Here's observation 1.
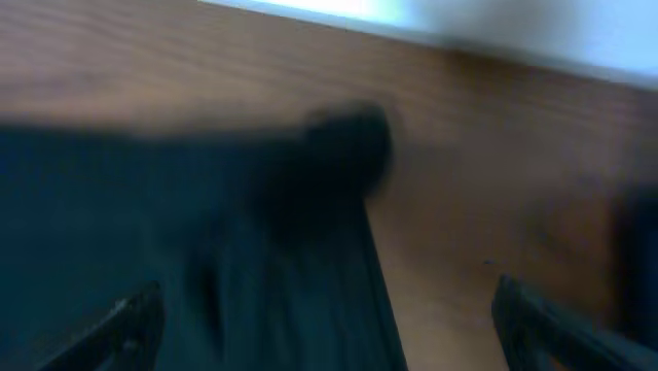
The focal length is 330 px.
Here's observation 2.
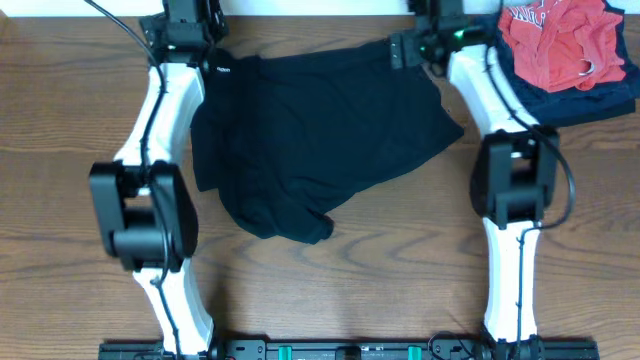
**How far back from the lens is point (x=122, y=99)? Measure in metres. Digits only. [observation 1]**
0.193

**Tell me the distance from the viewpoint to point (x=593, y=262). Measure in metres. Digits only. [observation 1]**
0.172

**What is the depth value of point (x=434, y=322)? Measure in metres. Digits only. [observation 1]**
0.168

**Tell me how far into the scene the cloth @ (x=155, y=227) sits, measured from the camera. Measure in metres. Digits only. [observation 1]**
0.179

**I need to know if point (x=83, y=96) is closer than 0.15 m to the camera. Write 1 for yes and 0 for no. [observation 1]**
0

